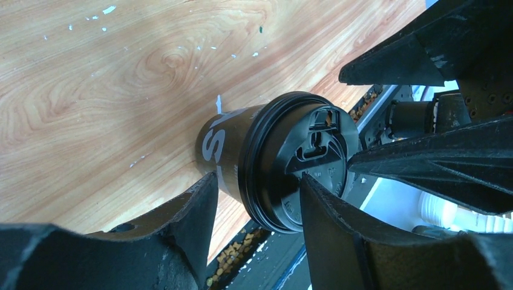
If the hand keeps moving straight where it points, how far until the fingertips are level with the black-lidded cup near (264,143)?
around 9 mm

